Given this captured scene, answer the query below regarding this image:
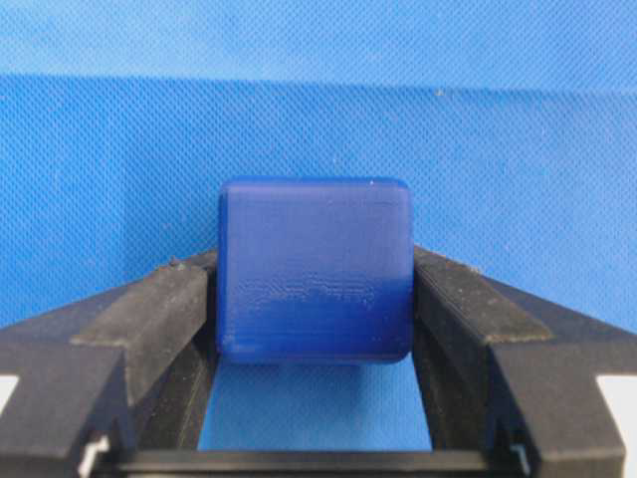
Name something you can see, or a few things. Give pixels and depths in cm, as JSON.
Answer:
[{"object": "blue block", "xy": [316, 270], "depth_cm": 13.3}]

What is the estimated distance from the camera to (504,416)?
0.298 feet

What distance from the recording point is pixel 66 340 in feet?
0.322

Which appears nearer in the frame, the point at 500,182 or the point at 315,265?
the point at 315,265

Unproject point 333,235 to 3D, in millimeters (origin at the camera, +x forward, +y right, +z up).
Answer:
(134, 6, 0)

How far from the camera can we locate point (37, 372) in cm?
9.2

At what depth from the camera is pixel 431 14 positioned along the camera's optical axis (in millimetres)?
177

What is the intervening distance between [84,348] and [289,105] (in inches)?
3.96

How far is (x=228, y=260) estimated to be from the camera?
0.134 m

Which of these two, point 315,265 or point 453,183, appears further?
point 453,183

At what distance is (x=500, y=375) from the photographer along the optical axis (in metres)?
0.090

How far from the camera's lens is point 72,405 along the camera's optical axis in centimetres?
9.1

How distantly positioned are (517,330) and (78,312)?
7.3 cm

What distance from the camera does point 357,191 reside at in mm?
135

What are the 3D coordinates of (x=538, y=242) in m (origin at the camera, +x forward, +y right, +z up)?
(0.178, 0.065, -0.002)

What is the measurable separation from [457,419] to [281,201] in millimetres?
57

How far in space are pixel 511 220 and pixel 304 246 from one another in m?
0.073
